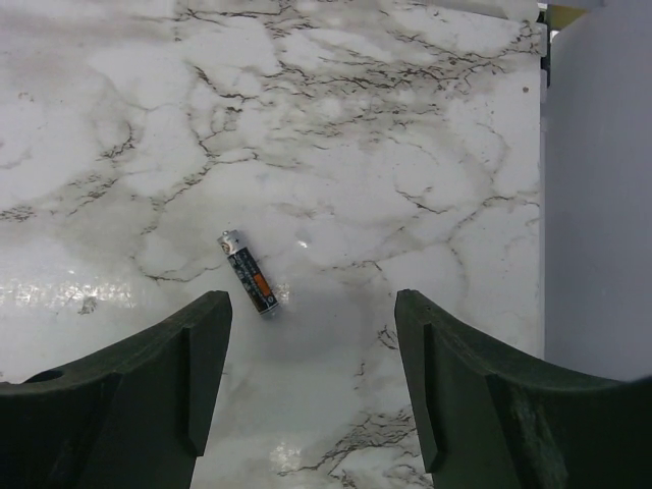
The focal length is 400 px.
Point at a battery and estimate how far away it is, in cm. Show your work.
Pixel: (242, 264)
Edges: (225, 231), (269, 310)
Size in the image = √((269 - 225)² + (310 - 231)²) = 90 px
Physical size ≈ 4.0 cm
Depth = focal length × physical size / size in the image = 400 × 4.0 / 90 = 17.8 cm
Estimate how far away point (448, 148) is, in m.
0.208
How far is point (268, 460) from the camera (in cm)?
18.0
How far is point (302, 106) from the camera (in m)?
0.193
